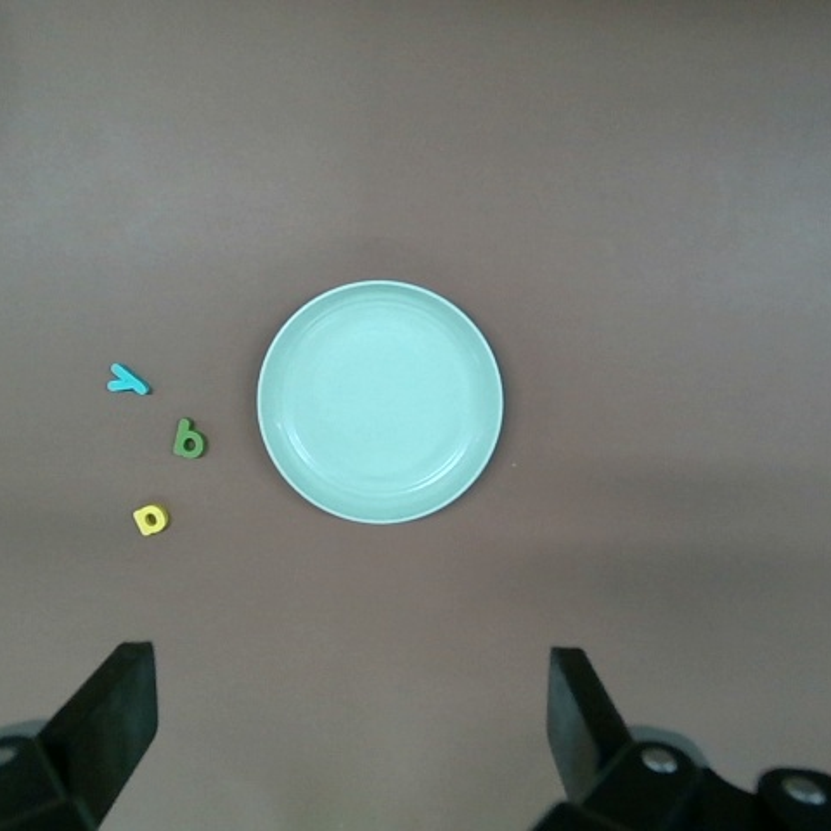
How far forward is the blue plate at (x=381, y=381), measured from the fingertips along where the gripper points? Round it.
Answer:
That'd be 40 centimetres.
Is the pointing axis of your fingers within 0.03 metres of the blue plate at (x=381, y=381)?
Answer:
No.
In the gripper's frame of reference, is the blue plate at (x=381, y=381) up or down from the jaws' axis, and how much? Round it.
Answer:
Move 4 centimetres up.
